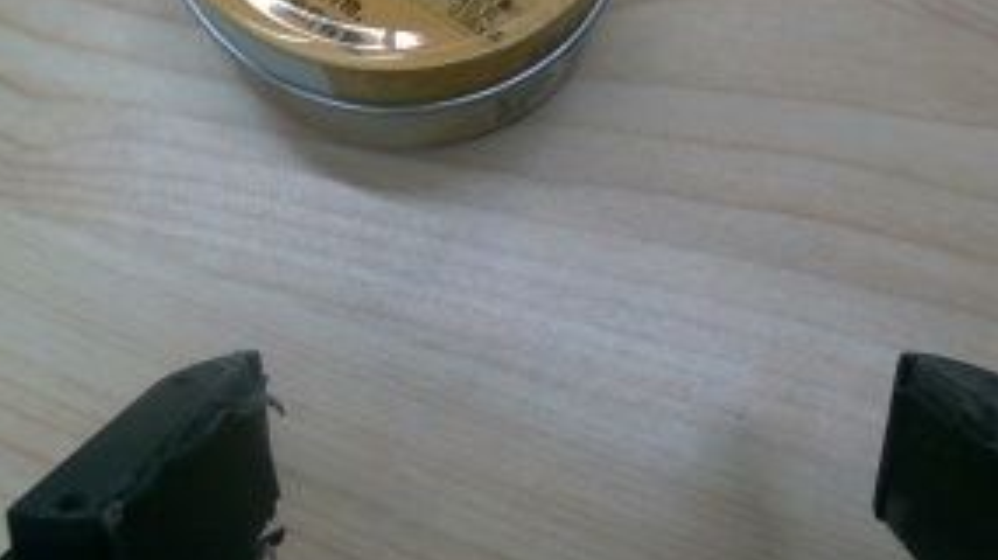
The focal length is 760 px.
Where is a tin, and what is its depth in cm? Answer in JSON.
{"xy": [397, 12], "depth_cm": 10.4}
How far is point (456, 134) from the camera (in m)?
0.12
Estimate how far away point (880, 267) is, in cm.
12.5
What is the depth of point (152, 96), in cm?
12.5
